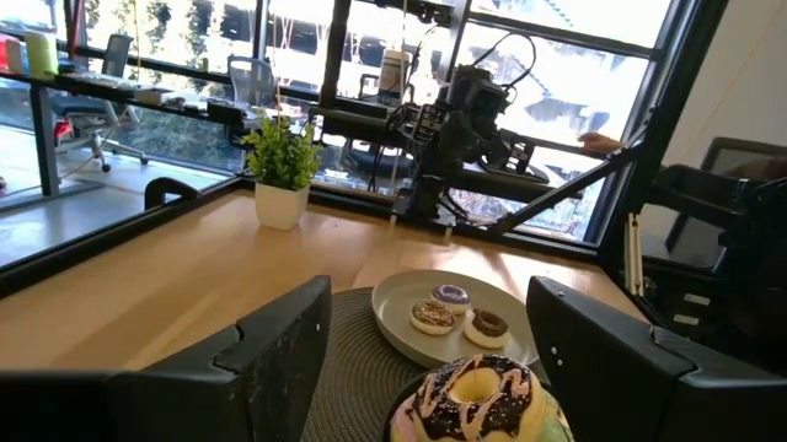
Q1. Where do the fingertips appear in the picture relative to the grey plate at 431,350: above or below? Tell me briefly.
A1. The fingertips appear above the grey plate at 431,350 in the picture.

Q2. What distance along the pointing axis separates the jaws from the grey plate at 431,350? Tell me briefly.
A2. 24.0 cm from the fingertips.

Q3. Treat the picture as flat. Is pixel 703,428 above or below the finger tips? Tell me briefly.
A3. In the picture, pixel 703,428 is below the finger tips.

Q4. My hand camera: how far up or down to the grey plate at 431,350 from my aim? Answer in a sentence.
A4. Move 20.1 cm down.

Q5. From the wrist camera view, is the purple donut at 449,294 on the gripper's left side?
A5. no

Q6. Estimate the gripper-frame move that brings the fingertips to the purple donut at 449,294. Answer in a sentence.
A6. Move the gripper 5.4 cm right, 19.4 cm down and 34.1 cm forward.

